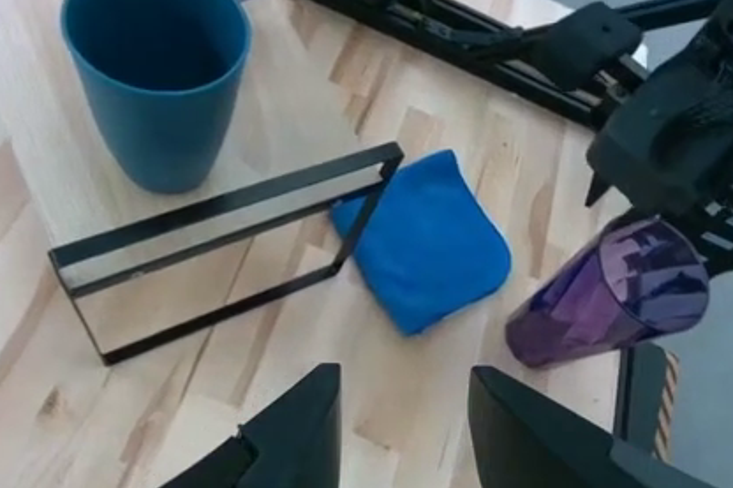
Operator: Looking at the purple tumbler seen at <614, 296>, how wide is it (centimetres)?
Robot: about 7.6 cm
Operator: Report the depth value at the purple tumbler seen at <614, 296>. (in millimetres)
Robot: about 390 mm
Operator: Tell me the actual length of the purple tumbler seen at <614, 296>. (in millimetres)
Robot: about 145 mm
